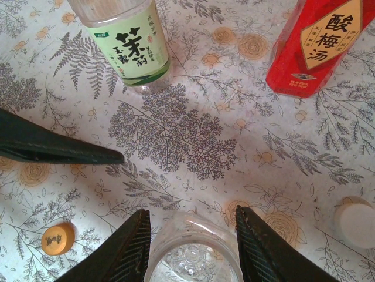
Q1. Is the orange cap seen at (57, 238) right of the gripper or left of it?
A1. left

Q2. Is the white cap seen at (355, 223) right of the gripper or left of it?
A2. right

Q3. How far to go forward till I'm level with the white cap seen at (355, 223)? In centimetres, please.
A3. 8.4

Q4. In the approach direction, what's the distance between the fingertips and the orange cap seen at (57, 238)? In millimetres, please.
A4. 92

